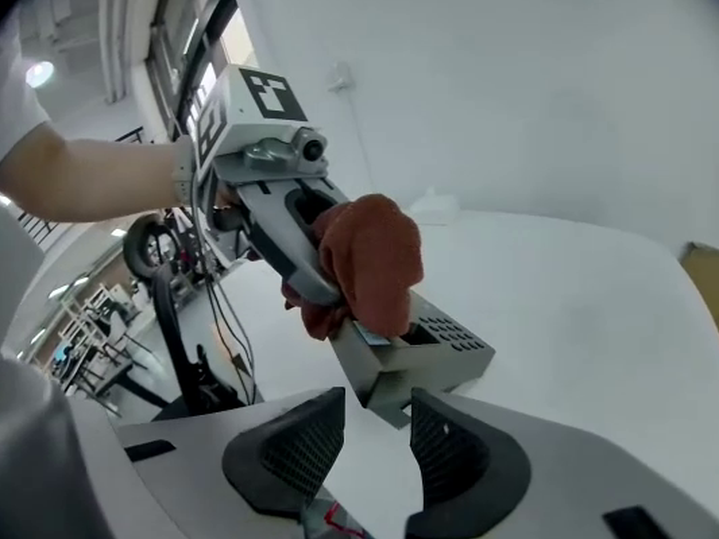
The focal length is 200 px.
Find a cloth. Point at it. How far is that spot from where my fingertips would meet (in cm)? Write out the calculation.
Where the fingertips would meet: at (362, 386), depth: about 10.7 cm
Cloth: at (368, 241), depth: about 10.3 cm
Ahead = object depth - fingertip depth = 10.3 - 10.7 = -0.4 cm
Right of the fingertips: about 0.4 cm
Down from the fingertips: about -7.8 cm
Straight-line distance = sqrt(ahead^2 + right^2 + down^2) = sqrt((-0.4)^2 + 0.4^2 + (-7.8)^2) = 7.8 cm
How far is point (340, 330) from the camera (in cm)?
13.1
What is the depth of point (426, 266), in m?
0.354
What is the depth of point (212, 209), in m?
0.128
